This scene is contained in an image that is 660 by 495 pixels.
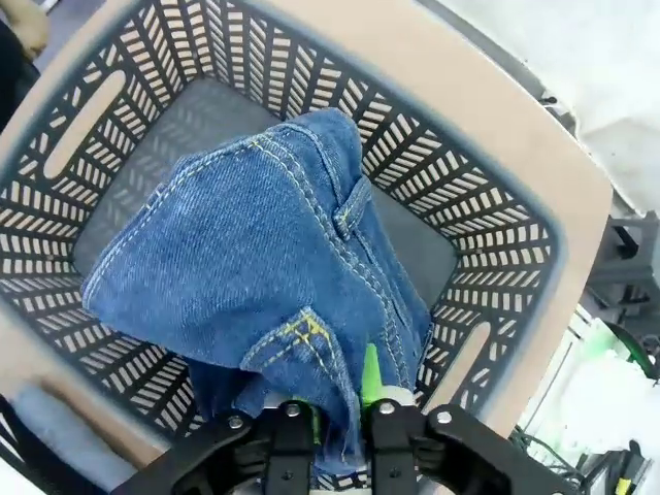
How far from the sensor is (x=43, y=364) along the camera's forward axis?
251mm

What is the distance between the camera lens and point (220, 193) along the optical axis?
11.2 centimetres

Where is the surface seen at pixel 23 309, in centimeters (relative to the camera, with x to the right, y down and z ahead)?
(-16.8, 3.3, 15.4)

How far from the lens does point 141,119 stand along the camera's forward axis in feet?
0.831

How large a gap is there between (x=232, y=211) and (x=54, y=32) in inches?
65.93

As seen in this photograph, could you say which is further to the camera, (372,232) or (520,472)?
(372,232)

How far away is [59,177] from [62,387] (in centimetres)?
18.6

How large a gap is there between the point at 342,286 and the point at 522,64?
64.72 inches

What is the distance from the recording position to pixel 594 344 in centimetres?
50.1

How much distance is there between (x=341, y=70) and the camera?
0.191 meters

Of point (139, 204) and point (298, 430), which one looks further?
point (139, 204)

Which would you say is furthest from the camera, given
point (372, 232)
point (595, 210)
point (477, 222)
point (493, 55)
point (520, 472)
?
point (493, 55)

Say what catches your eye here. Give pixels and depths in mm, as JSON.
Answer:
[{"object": "basket", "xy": [517, 223], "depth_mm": 220}, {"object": "dark blue denim bottoms", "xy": [262, 231], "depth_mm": 115}]

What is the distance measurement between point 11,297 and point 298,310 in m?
0.173

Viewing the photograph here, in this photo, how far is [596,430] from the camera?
1.448ft

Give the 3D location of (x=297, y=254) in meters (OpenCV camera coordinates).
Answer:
(-0.010, 0.001, 0.118)

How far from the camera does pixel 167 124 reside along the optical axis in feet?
0.913

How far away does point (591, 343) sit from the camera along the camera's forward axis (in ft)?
1.647
